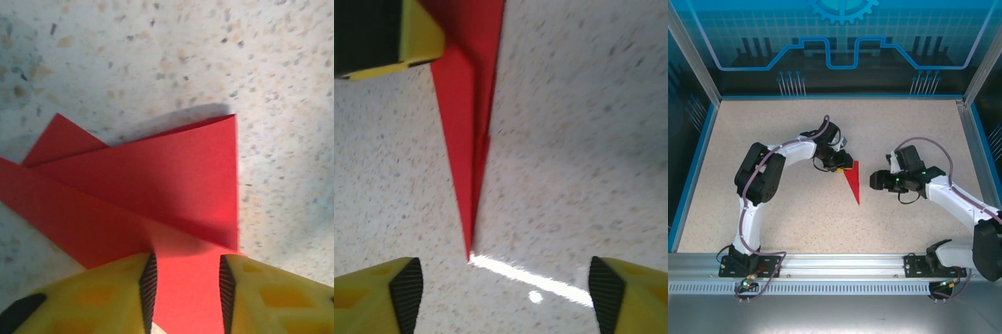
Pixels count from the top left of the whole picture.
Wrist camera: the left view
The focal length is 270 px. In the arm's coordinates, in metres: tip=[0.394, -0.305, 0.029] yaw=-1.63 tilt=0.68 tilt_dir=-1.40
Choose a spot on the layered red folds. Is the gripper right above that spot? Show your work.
Layered red folds: at (171, 175)
Spot straight below the gripper: (168, 249)
Offset right in the image ≈ 0.002 m
Offset up in the image ≈ 0.029 m
Image right, in the arm's axes = (cos(yaw), sin(yaw)) = (cos(-1.63), sin(-1.63)) = (-0.059, -0.998)
Image up, in the arm's axes = (-sin(yaw), cos(yaw)) = (0.998, -0.059)
Move = offset right * image right + offset up * image up = 0.002 * (-0.059, -0.998) + 0.029 * (0.998, -0.059) = (0.029, -0.004) m
New position = tip + move = (0.394, -0.305) + (0.029, -0.004) = (0.423, -0.309) m
Length of the move = sqrt(0.029^2 + (-0.004)^2) = 0.029 m
Lined up (within 0.02 m)? 0.029 >= 0.02, so no
